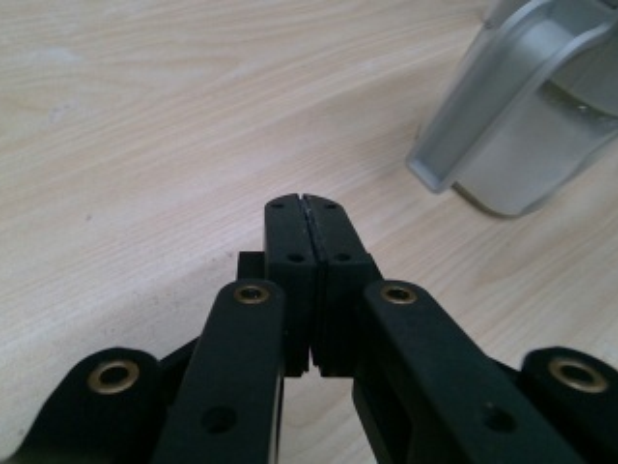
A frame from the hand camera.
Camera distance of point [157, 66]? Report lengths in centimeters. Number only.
21.4
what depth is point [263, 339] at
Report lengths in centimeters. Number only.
6.5
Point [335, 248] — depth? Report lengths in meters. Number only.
0.092
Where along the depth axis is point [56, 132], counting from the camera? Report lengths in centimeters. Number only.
17.4
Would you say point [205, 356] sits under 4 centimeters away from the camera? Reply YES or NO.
NO
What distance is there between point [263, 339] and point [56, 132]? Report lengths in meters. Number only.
0.162
